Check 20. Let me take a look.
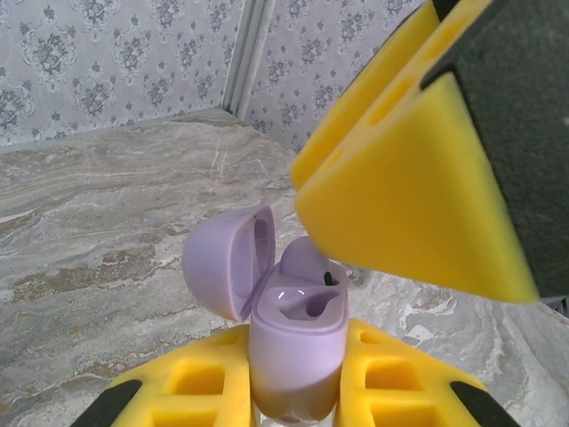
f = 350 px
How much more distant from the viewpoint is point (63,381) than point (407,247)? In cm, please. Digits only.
19
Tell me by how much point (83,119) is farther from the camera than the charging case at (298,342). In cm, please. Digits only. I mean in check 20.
44
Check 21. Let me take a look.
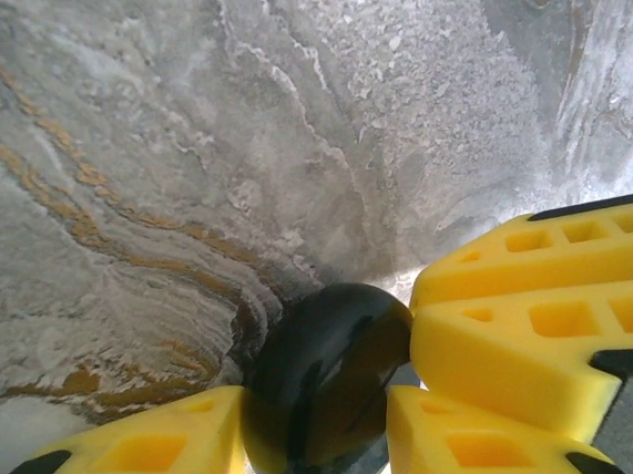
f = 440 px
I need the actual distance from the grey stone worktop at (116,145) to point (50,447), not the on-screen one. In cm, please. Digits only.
5
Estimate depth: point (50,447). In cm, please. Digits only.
7
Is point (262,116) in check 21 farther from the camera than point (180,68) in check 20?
no
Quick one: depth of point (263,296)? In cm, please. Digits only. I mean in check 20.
7
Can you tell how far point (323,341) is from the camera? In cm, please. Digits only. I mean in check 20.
6
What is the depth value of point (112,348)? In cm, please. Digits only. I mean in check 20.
27
